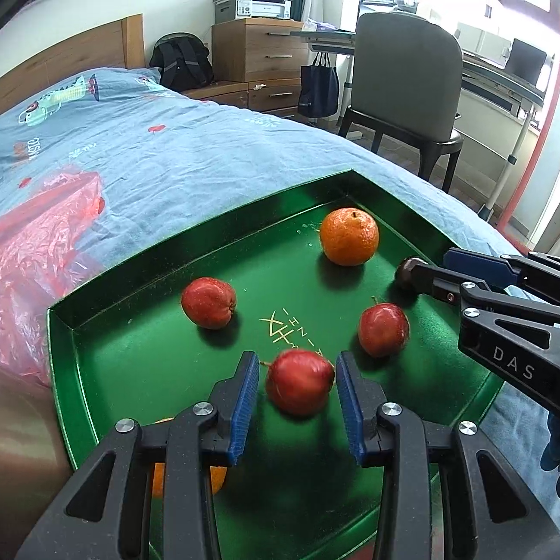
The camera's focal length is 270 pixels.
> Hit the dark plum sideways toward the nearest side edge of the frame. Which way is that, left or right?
Right
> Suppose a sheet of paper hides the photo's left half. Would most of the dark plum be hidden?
No
